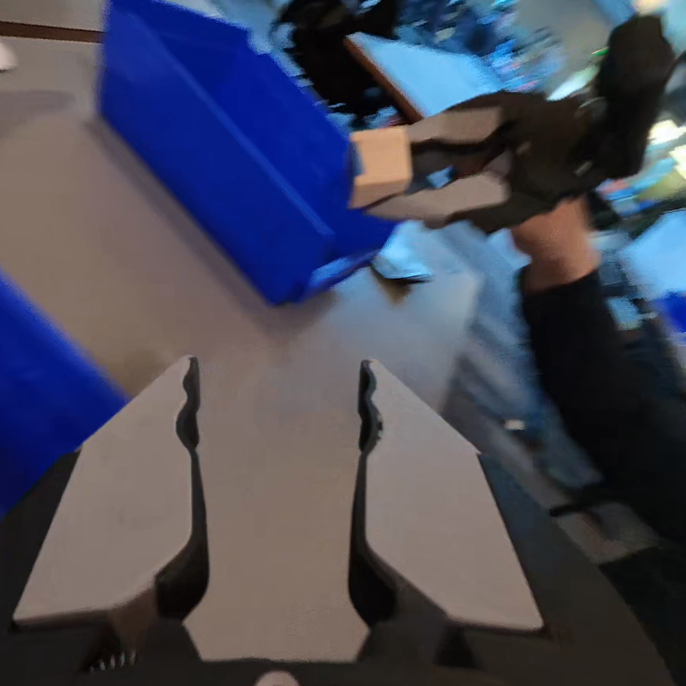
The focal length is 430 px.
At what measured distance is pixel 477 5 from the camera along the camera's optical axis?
5.841 meters

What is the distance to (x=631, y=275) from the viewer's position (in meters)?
3.056

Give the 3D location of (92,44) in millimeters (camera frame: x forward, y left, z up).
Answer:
(503, 289, 334)

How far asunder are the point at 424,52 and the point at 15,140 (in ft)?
8.940

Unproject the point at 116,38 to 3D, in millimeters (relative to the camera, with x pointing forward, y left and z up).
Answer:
(383, 197, 256)

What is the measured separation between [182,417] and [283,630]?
0.717 ft

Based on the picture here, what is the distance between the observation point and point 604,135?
0.319m

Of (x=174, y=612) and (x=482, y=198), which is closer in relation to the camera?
(x=174, y=612)

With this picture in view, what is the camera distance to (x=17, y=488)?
196 millimetres

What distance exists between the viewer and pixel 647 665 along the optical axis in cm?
5.8

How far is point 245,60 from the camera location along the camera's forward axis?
1.818ft

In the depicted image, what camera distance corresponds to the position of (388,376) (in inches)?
4.81

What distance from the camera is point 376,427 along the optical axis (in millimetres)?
100

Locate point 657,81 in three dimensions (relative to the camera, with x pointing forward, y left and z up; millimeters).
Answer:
(271, -159, 130)

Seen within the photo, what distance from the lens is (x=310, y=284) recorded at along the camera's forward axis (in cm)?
39.3

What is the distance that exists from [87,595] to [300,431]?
30.2 centimetres

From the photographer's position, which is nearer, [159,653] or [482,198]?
[159,653]

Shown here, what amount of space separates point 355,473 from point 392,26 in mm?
2427

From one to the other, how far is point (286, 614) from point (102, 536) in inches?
9.24

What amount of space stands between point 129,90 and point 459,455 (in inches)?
17.75
